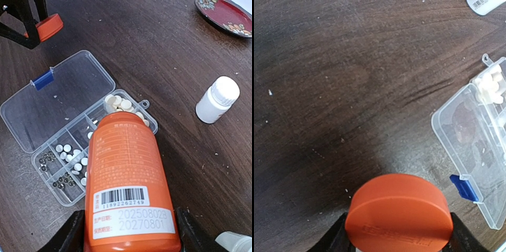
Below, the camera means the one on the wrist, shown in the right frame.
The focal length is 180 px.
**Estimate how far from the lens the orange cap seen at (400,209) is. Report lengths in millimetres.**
65

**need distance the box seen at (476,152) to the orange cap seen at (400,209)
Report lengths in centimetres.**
12.0

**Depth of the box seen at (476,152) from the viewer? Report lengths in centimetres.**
15.0

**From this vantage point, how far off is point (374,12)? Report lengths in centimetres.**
13.2

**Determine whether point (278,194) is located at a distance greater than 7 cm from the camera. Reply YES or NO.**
YES

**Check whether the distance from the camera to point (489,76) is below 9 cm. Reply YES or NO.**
NO

